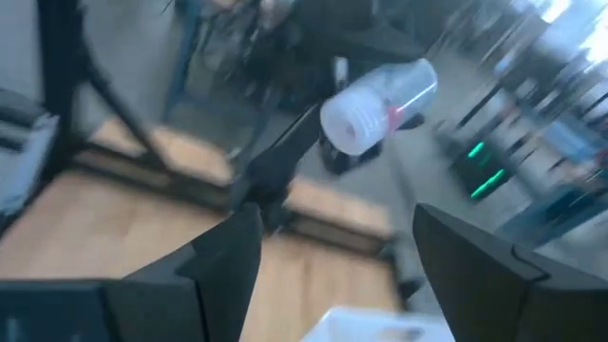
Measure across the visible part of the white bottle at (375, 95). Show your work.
Physical span ≈ 3.8 cm
Endpoints: (363, 77), (397, 127)
Apparent span = √((397 − 363)² + (127 − 77)²) = 60 px
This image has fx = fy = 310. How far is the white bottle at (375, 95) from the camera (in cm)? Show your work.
Depth = focal length × physical span / apparent span = 310 × 3.8 / 60 = 19.6 cm
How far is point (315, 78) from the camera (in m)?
0.247
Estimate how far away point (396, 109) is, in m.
0.188
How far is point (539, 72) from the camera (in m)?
3.347
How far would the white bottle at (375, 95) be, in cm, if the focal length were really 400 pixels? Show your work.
Depth = focal length × physical span / apparent span = 400 × 3.8 / 60 = 25.3 cm
